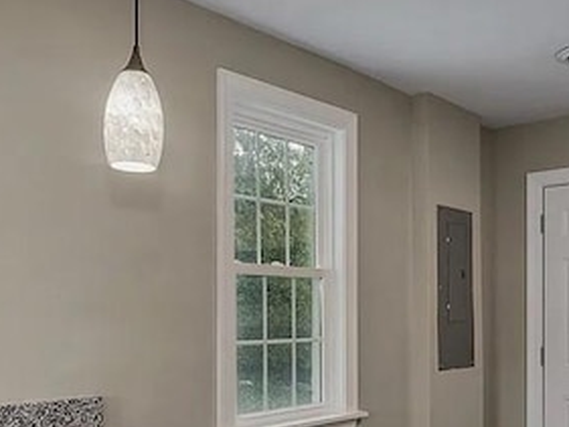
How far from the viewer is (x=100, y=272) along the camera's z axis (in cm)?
231

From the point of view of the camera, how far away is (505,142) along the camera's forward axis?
4431 mm

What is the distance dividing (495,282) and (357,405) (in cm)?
157

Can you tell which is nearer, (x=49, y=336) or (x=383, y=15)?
(x=49, y=336)

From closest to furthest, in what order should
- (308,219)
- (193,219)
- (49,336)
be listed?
(49,336)
(193,219)
(308,219)

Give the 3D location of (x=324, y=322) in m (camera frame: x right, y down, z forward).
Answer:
(0.19, 0.51, 3.19)

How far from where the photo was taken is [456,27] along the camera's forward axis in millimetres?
2954

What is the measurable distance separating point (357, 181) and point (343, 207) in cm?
17

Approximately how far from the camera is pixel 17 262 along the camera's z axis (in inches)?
82.6

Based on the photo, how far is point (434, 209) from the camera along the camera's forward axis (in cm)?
372

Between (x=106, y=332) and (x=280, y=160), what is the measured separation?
46.9 inches

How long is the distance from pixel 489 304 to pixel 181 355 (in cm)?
246

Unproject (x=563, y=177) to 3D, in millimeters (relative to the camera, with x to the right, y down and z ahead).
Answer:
(1607, -195, 4103)

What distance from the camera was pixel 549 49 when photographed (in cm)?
317

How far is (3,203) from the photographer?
6.88 ft

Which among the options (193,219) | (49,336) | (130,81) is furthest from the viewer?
(193,219)

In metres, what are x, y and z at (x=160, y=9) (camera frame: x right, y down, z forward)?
(-0.44, -0.71, 2.63)

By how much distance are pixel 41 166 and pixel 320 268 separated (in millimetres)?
1392

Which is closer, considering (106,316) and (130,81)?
(130,81)

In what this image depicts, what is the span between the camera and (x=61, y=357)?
2159 millimetres

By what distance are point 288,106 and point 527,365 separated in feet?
7.37

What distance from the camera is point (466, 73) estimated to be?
3488 millimetres

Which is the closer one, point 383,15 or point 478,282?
point 383,15
